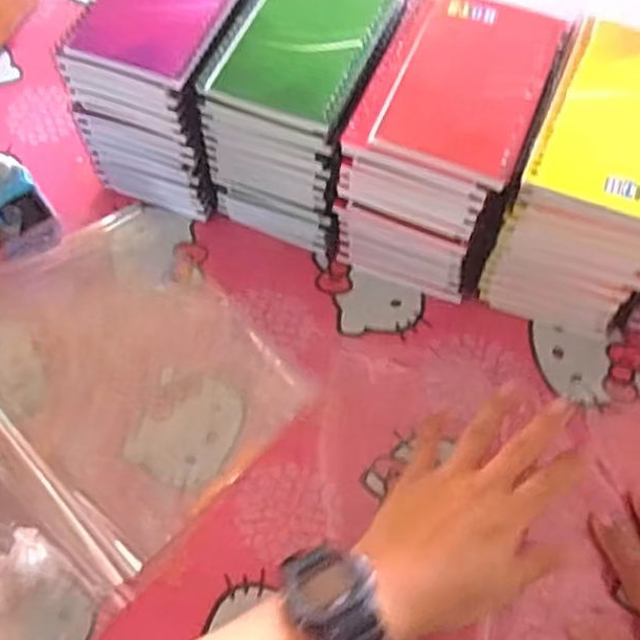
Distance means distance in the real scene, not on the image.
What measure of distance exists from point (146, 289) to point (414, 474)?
244mm

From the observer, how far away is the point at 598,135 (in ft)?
1.346

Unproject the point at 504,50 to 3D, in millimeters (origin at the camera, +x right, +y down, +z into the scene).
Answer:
(112, -164, 448)

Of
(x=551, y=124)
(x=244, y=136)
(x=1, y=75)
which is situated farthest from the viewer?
(x=1, y=75)

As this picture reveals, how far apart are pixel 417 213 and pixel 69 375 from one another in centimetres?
26.4

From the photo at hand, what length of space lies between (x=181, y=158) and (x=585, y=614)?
1.261ft

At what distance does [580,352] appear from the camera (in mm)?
510

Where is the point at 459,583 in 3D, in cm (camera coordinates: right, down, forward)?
(6.9, 13.0, 36.7)

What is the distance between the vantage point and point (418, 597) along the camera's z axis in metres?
0.359

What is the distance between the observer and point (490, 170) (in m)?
0.410

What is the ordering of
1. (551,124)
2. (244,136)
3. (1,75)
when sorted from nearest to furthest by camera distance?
(551,124) < (244,136) < (1,75)

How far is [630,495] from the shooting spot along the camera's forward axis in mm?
466

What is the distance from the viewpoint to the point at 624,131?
16.20 inches

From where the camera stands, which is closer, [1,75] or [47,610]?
[47,610]

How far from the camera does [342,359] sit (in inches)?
20.12

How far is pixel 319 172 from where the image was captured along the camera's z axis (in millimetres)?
468

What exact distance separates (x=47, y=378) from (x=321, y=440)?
198 mm

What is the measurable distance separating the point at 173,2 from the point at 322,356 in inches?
10.06

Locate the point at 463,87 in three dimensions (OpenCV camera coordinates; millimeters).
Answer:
(85, -138, 437)

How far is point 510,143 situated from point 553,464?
182mm

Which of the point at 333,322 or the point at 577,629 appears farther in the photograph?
the point at 333,322

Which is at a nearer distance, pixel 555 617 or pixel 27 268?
pixel 555 617

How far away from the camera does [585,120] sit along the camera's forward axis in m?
0.414
